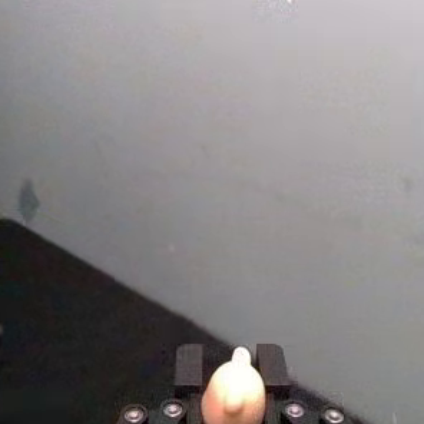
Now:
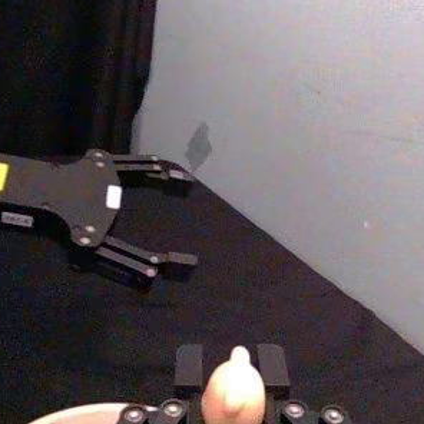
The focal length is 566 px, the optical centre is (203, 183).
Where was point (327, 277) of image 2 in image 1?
[153, 299]
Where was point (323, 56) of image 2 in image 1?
[110, 111]
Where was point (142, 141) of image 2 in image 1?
out of view
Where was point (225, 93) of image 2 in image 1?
[40, 150]
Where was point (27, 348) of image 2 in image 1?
out of view
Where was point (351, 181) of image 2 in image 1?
[153, 214]
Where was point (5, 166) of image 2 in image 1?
out of view
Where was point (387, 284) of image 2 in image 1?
[197, 296]
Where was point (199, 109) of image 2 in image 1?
[21, 166]
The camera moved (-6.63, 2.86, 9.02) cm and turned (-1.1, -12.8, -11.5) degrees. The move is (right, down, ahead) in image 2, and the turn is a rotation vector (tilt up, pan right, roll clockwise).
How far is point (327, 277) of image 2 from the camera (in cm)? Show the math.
Match in image 1: (153, 299)
Lens distortion: small
With the camera's turn undone = (153, 299) rotated by (1.1, 12.8, 11.5) degrees = (258, 288)
Parallax in x = 258 - 327 = -69 px
Pixels from centre = 258 - 203 = 55 px
Depth = (focal length · move right - pixels from centre · move ahead) / parallax = (566 · (-6.63) - 55 · 9.02) / (-69) = (-3752.58 - 496.1) / (-69) = -4248.68 / (-69) = 61.6 cm
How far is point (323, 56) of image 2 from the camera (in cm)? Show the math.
Match in image 1: (110, 111)
Lens distortion: small
With the camera's turn undone = (110, 111) rotated by (1.1, 12.8, 11.5) degrees = (254, 96)
Parallax in x = 254 - 323 = -69 px
Pixels from centre = 254 - 203 = 51 px
Depth = (focal length · move right - pixels from centre · move ahead) / parallax = (566 · (-6.63) - 51 · 9.02) / (-69) = (-3752.58 - 460.02) / (-69) = -4212.6 / (-69) = 61.1 cm
